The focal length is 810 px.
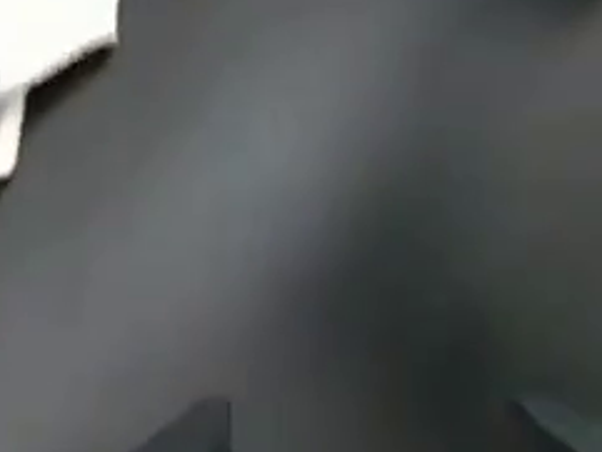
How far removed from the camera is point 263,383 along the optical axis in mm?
328

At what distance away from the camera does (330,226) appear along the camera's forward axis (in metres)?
0.364

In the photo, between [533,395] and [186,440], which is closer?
[186,440]

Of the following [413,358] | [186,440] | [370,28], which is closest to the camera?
[186,440]

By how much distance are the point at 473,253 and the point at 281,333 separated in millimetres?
107

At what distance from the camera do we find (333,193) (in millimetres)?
370

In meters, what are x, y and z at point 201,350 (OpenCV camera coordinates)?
(-0.040, 0.051, 0.324)

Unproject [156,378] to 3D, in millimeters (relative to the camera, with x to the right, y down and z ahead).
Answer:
(-57, 60, 314)

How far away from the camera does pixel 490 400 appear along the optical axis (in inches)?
14.24

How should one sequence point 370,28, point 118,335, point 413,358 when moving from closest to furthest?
point 118,335 < point 413,358 < point 370,28

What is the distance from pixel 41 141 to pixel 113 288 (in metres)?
0.068

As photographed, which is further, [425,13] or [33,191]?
[425,13]

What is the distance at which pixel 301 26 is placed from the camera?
397mm

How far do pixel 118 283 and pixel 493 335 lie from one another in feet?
0.566

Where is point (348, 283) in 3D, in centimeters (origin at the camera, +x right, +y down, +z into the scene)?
(2.1, 2.6, 35.7)

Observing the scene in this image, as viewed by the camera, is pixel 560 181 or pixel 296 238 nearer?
pixel 296 238

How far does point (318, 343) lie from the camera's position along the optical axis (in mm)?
342

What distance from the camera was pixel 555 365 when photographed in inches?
14.99

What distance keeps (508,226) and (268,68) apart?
138mm

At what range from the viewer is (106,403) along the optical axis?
0.996 ft

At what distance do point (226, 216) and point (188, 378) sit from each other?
0.237 feet

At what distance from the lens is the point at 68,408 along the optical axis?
11.74 inches

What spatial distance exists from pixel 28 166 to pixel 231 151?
86 mm
